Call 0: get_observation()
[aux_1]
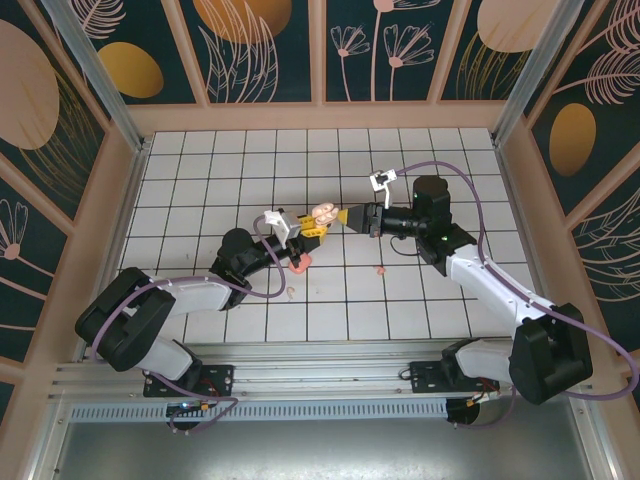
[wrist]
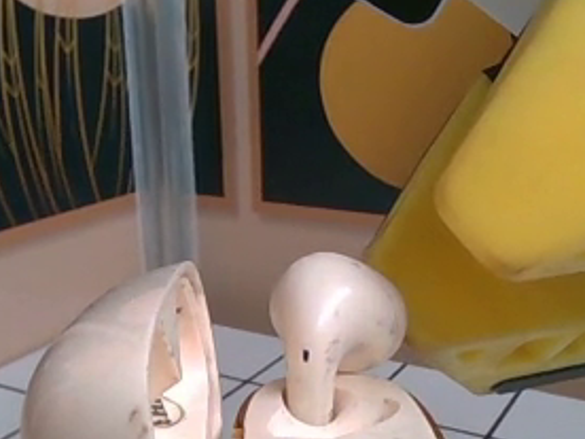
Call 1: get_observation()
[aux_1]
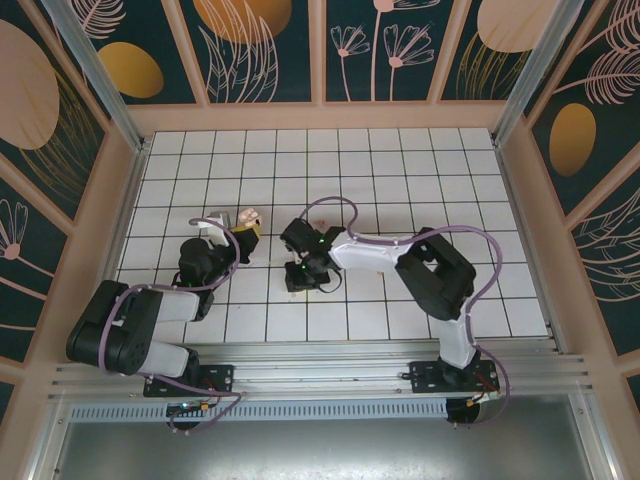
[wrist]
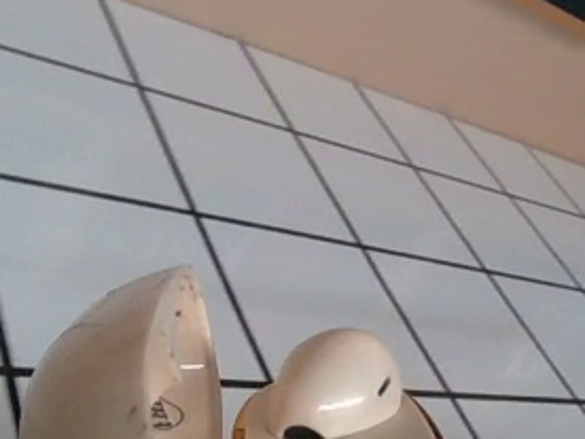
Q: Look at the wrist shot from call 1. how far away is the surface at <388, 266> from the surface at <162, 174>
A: approximately 12.7 cm
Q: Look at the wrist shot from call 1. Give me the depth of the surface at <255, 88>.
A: approximately 52.8 cm
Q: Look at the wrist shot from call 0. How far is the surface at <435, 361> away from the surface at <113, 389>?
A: approximately 5.2 cm
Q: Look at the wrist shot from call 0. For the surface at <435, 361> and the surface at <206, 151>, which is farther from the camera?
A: the surface at <206, 151>
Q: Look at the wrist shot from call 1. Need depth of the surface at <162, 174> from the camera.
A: approximately 39.4 cm
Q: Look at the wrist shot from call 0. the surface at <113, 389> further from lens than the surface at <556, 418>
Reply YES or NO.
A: NO
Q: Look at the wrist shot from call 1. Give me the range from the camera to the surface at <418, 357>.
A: approximately 38.5 cm
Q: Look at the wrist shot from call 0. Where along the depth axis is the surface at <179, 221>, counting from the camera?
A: approximately 85.5 cm
